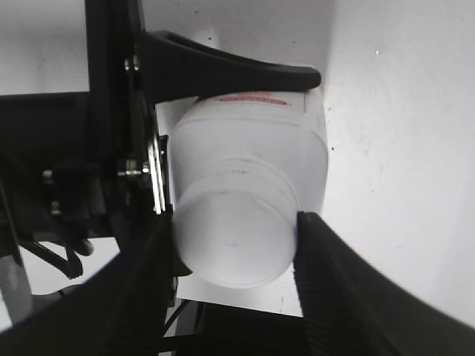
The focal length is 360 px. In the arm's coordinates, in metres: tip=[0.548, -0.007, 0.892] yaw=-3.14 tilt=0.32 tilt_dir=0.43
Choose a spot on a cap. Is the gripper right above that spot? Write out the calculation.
Cap: at (233, 237)
Where the gripper would land: (235, 240)
Error right in the image ~ 0.002 m
Error up in the image ~ 0.013 m
Image right, in the arm's axes = (cos(yaw), sin(yaw)) = (cos(-3.14), sin(-3.14)) = (-1.000, -0.002)
Image up, in the arm's axes = (-sin(yaw), cos(yaw)) = (0.002, -1.000)
Move = error right * image right + error up * image up = 0.002 * (-1.000, -0.002) + 0.013 * (0.002, -1.000) = (-0.002, -0.013) m
Target = tip + move = (0.548, -0.007) + (-0.002, -0.013) = (0.546, -0.020) m
Length of the move = sqrt((-0.002)**2 + (-0.013)**2) = 0.013 m
Lined up (within 0.02 m)? 0.013 < 0.02, so yes
